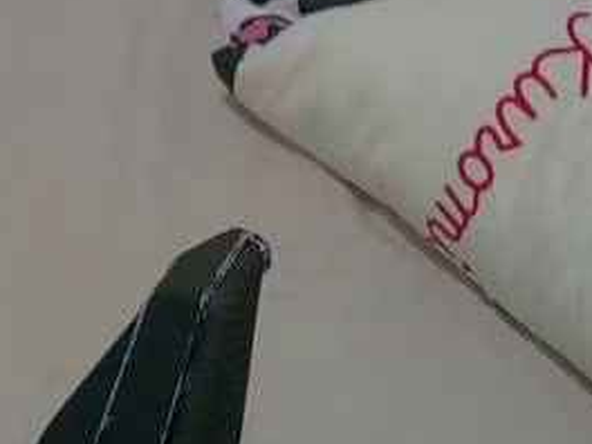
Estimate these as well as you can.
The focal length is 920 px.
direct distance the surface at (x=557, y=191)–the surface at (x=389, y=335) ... 11.7 cm.
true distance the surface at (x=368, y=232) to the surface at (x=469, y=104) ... 10.1 cm.
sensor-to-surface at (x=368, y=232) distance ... 51.5 cm.
